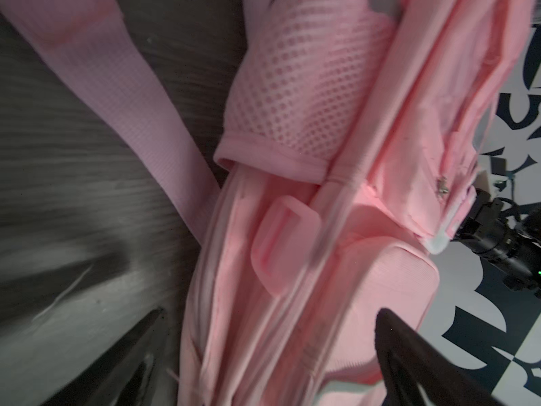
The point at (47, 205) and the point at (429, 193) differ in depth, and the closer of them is the point at (47, 205).
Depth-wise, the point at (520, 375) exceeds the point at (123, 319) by 45 cm.
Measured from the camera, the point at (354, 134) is 9 cm away.
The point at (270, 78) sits 7 cm from the camera.
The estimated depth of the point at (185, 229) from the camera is 11 cm.
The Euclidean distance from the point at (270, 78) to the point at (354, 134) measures 4 cm.
